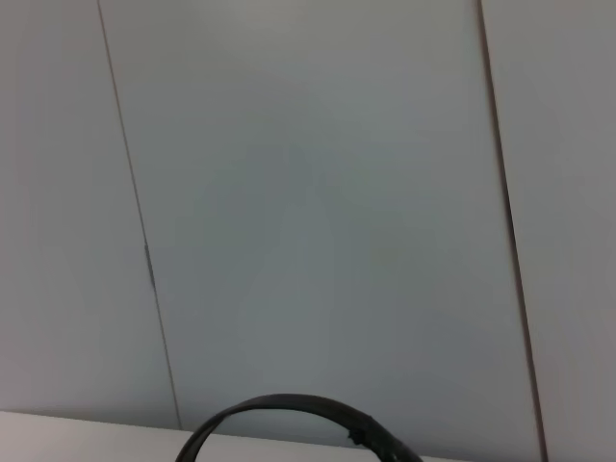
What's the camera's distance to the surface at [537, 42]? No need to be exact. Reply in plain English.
The surface at [537, 42] appears at a camera distance of 409 mm.
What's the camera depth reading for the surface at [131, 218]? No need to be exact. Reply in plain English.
From the lens, the surface at [131, 218] is about 644 mm away.
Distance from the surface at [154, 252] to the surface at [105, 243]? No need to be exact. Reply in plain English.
The distance from the surface at [105, 243] to the surface at [154, 252] is 72 mm.
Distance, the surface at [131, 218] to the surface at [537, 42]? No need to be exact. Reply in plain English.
In the real scene, the surface at [131, 218] and the surface at [537, 42] are separated by 442 mm, point to point.
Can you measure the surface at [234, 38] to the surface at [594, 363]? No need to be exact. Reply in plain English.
In the real scene, the surface at [234, 38] and the surface at [594, 363] are separated by 404 mm, point to point.
